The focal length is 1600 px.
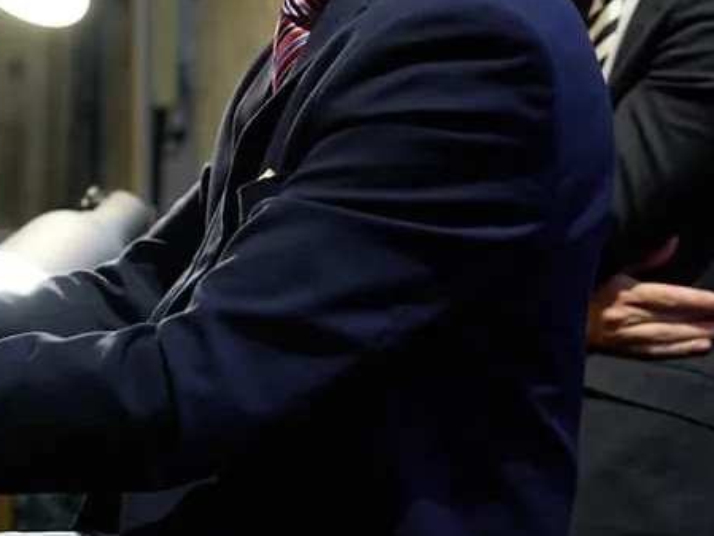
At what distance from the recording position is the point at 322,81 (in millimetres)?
967

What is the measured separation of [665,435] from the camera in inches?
60.1

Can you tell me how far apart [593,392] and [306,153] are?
0.67 m

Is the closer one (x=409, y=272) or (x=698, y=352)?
(x=409, y=272)

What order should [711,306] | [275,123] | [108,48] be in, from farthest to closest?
[108,48] → [711,306] → [275,123]

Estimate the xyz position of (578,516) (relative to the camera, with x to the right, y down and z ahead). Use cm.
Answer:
(21, 24, 154)

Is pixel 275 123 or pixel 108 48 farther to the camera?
pixel 108 48

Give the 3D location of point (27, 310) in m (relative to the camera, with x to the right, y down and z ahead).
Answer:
(-0.27, 0.04, 1.33)

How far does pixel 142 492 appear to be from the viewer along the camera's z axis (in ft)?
3.16

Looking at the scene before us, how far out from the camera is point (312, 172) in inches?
35.9

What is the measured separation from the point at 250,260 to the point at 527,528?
10.2 inches

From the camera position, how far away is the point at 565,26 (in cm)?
100

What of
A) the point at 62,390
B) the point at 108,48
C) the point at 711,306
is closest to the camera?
the point at 62,390

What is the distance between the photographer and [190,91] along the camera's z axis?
3.21 meters

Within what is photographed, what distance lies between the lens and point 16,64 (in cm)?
308

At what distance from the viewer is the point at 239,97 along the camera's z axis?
133 cm

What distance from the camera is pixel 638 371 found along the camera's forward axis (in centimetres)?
155

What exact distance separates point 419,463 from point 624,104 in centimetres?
69

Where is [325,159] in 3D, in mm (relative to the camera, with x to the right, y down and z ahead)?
(-18, -62, 916)

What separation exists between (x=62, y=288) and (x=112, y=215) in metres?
0.55

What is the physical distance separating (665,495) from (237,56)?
1.80m

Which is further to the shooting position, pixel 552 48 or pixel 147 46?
pixel 147 46

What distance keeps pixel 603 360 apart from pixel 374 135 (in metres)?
0.71
